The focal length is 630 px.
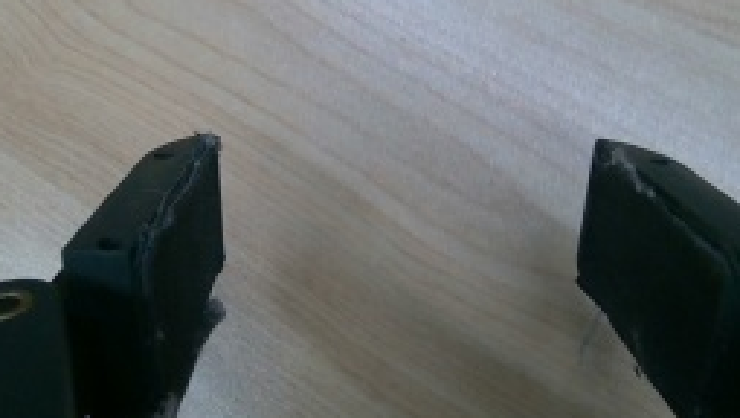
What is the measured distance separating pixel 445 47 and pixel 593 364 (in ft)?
0.213

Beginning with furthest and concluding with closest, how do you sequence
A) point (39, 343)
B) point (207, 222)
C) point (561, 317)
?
point (561, 317)
point (207, 222)
point (39, 343)

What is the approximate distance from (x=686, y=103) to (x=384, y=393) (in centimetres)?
7.8

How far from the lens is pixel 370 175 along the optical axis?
12.2 cm

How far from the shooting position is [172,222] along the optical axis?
0.076 meters

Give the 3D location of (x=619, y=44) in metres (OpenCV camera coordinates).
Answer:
(0.049, -0.032, 0.123)

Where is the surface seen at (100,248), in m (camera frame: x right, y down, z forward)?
(-0.029, 0.004, 0.067)

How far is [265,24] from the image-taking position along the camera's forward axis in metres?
0.131

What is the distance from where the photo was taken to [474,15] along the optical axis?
127mm

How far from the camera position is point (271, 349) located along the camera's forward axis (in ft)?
0.384

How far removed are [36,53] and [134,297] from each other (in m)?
0.094

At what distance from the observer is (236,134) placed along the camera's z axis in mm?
127

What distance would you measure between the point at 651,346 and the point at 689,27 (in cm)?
7.1

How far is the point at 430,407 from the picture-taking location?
0.369 feet

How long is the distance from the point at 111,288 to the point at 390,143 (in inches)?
2.65

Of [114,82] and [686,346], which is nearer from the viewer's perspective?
[686,346]

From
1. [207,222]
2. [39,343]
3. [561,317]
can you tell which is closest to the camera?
[39,343]

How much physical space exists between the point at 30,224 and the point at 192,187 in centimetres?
6.3

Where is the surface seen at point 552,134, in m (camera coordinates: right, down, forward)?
(0.035, -0.014, 0.120)

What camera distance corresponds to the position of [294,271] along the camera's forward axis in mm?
120

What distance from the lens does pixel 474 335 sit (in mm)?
114

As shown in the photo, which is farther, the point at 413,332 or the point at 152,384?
the point at 413,332

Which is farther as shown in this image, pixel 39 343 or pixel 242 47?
pixel 242 47
